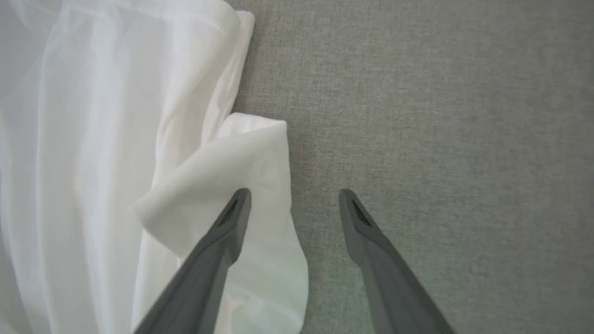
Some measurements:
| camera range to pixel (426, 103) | 0.131 metres |
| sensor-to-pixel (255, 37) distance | 0.155 metres |
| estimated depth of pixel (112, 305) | 0.125 metres |
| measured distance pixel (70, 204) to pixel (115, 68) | 0.089 metres |
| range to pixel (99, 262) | 0.128 metres |
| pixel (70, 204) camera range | 0.136 metres |
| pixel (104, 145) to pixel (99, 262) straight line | 0.069 metres |
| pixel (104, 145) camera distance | 0.137 metres |
